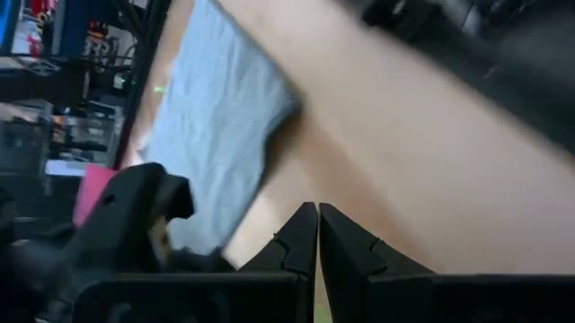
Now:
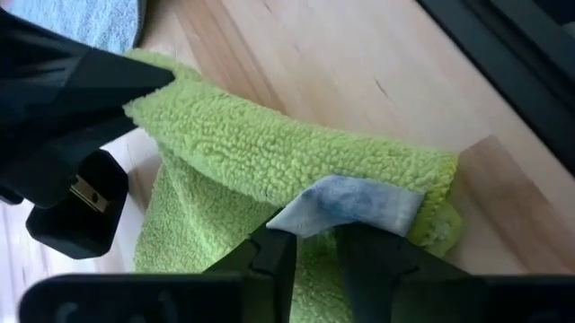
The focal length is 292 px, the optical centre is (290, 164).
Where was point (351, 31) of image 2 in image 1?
[514, 190]
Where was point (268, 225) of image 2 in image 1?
on the gripper
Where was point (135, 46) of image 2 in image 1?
[265, 185]
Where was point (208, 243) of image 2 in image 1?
out of view
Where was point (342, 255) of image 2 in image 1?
on the gripper
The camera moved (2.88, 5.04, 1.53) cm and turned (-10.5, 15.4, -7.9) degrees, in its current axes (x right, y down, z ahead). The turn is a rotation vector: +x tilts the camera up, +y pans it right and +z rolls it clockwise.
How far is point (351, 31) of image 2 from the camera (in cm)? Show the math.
In image 1: (514, 190)
Lens distortion: small
Corrected for the turn = (514, 190) rotated by (10.5, -15.4, 7.9) degrees = (406, 157)
Parallax in y = 157 - 31 = 126 px
Pixels from centre = 157 - 164 = -7 px
Depth = (focal length * move down - pixels from centre * move ahead) / parallax = (292 * 5.04 - (-7) * 1.53) / 126 = (1471.68 - (-10.71)) / 126 = 1482.39 / 126 = 11.8 cm
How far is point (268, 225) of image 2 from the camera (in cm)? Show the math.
In image 1: it moves with the camera, so can't triangulate
Depth ≈ 8.3 cm
